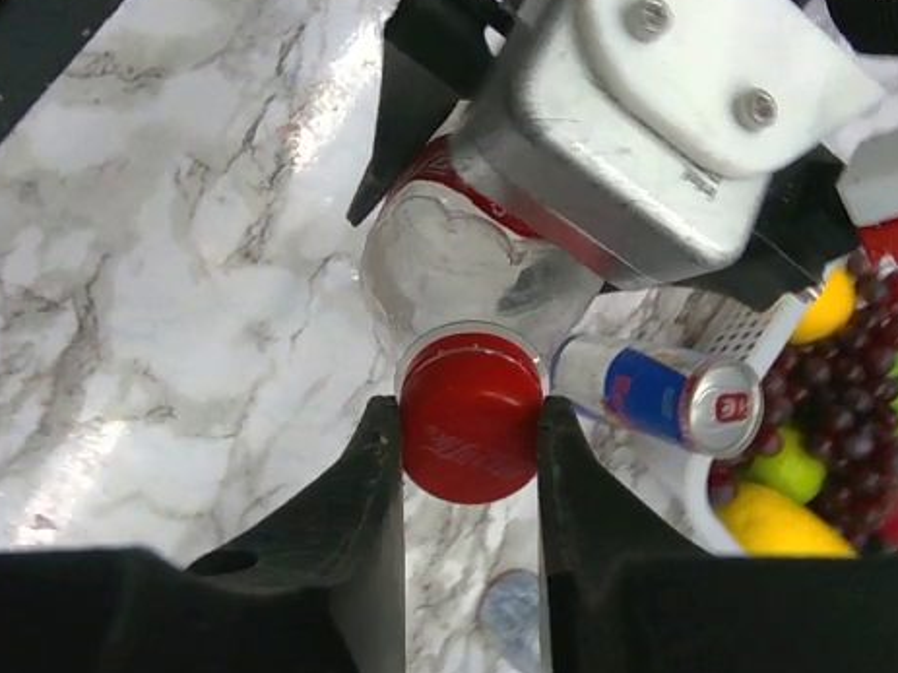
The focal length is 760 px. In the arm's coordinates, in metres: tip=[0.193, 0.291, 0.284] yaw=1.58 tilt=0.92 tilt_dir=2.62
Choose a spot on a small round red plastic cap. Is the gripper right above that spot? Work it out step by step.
Small round red plastic cap: pixel (474, 388)
Going straight down, the gripper lands at: (480, 416)
Offset right in the picture ≈ -0.007 m
Offset up in the picture ≈ 0.008 m
Picture right, in the arm's axes = (cos(yaw), sin(yaw)) = (cos(1.58), sin(1.58)) = (-0.009, 1.000)
Picture up, in the arm's axes = (-sin(yaw), cos(yaw)) = (-1.000, -0.009)
Move = offset right × picture right + offset up × picture up = -0.007 × (-0.009, 1.000) + 0.008 × (-1.000, -0.009) = (-0.008, -0.007) m
New position = tip + move = (0.193, 0.291) + (-0.008, -0.007) = (0.185, 0.284) m
Length of the move = √((-0.008)² + (-0.007)²) = 0.011 m
Lined up (within 0.02 m)? 0.011 < 0.02, so yes
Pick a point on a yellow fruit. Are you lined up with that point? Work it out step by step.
Yellow fruit: pixel (836, 307)
Going straight down, the gripper lands at: (480, 416)
Offset right in the picture ≈ 0.397 m
Offset up in the picture ≈ -0.020 m (measured parallel to the ground, though from here the point appears above the landing spot)
Picture right, in the arm's axes = (cos(yaw), sin(yaw)) = (cos(1.58), sin(1.58)) = (-0.009, 1.000)
Picture up, in the arm's axes = (-sin(yaw), cos(yaw)) = (-1.000, -0.009)
Move = offset right × picture right + offset up × picture up = 0.397 × (-0.009, 1.000) + (-0.020) × (-1.000, -0.009) = (0.016, 0.397) m
New position = tip + move = (0.193, 0.291) + (0.016, 0.397) = (0.209, 0.688) m
Length of the move = √(0.016² + 0.397²) = 0.397 m
Lined up (within 0.02 m)? 0.397 ≥ 0.02, so no
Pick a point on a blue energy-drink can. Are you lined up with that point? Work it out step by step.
Blue energy-drink can: pixel (697, 400)
Going straight down, the gripper lands at: (480, 416)
Offset right in the picture ≈ 0.205 m
Offset up in the picture ≈ -0.049 m (measured parallel to the ground, though from here the point appears above the landing spot)
Picture right, in the arm's axes = (cos(yaw), sin(yaw)) = (cos(1.58), sin(1.58)) = (-0.009, 1.000)
Picture up, in the arm's axes = (-sin(yaw), cos(yaw)) = (-1.000, -0.009)
Move = offset right × picture right + offset up × picture up = 0.205 × (-0.009, 1.000) + (-0.049) × (-1.000, -0.009) = (0.047, 0.205) m
New position = tip + move = (0.193, 0.291) + (0.047, 0.205) = (0.240, 0.496) m
Length of the move = √(0.047² + 0.205²) = 0.210 m
Lined up (within 0.02 m)? 0.210 ≥ 0.02, so no
